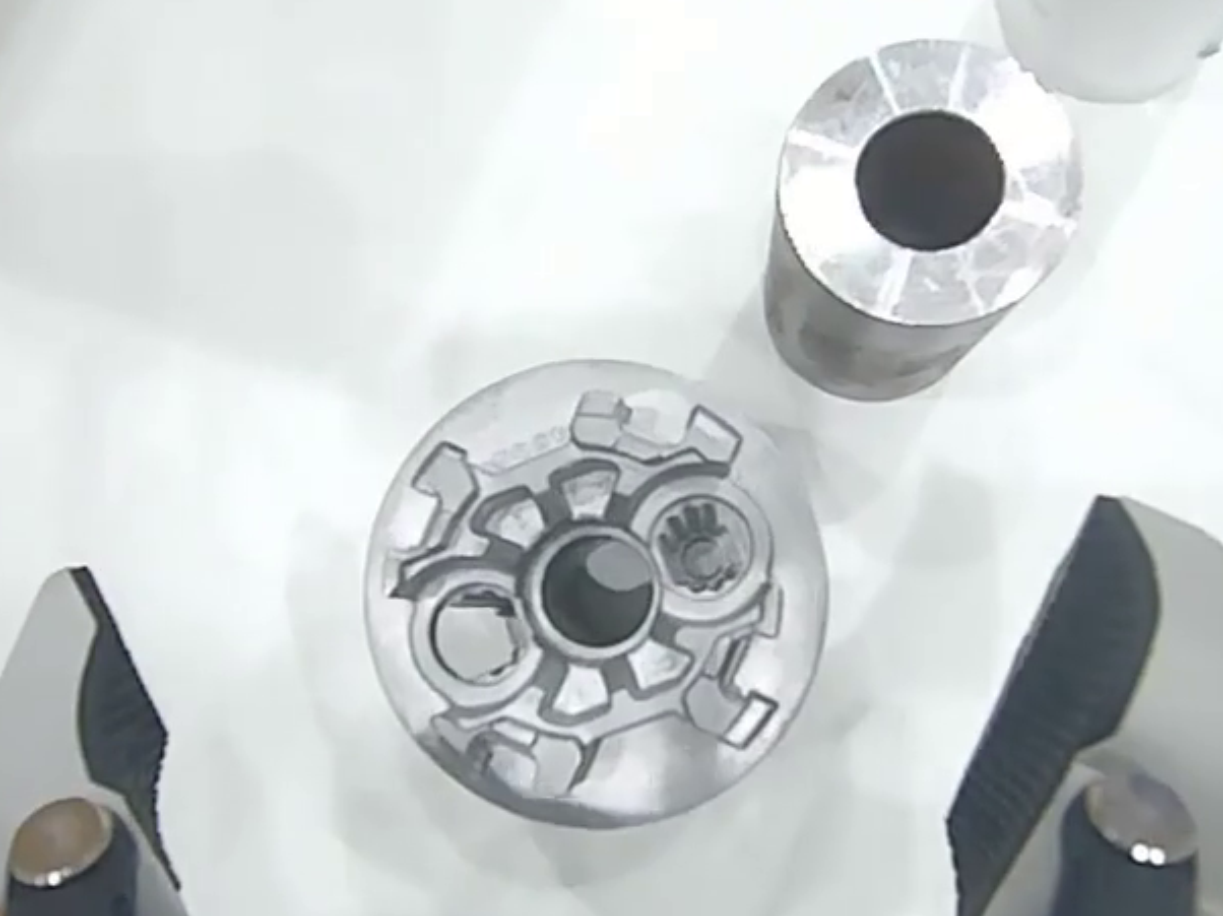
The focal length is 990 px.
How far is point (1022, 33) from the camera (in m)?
0.168
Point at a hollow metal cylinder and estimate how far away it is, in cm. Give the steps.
Location: (927, 171)
Edges: (801, 112), (1004, 314)
Apparent size = √((1004 − 801)² + (314 − 112)²) = 286 px
Physical size ≈ 3.7 cm
Depth = focal length × physical size ÷ apparent size = 990 × 3.7 ÷ 286 = 12.8 cm
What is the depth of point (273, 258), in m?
0.195
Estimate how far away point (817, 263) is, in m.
0.124
